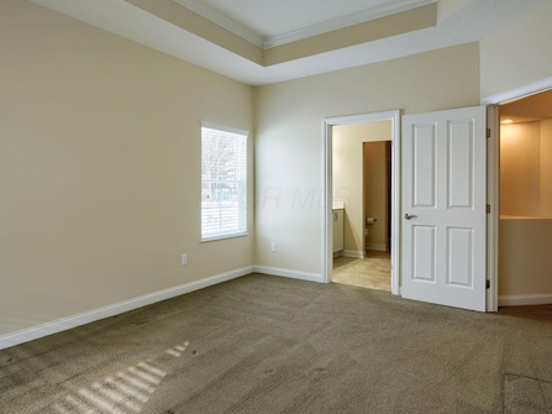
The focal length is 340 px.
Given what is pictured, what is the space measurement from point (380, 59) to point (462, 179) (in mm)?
1693

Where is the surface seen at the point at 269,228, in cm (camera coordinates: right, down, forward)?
(-9, 31, 510)

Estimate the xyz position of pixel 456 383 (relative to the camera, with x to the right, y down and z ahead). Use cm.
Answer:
(116, 114, 225)

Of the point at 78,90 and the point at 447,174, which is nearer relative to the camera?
the point at 78,90

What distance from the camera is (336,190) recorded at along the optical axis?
6.68m

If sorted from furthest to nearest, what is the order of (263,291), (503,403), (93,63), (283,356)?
(263,291), (93,63), (283,356), (503,403)

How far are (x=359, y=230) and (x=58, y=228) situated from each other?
492 centimetres

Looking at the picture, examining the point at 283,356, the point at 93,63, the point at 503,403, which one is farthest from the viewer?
the point at 93,63

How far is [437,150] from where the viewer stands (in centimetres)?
370

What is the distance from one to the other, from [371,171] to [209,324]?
16.5 ft

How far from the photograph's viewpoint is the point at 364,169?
22.9ft

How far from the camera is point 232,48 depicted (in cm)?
378

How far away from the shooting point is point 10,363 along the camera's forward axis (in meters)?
2.48

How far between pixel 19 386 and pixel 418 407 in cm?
247

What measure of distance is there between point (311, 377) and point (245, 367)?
0.47 meters

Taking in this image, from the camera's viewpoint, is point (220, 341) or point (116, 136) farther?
point (116, 136)

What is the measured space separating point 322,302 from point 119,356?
7.04 feet

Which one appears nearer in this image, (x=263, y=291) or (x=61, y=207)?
(x=61, y=207)

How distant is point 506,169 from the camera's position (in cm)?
434

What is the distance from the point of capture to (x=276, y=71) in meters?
4.39

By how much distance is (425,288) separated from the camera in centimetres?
387

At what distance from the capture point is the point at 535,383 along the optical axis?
225 centimetres

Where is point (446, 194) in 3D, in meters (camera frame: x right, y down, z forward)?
(1.83, -0.14, 3.68)
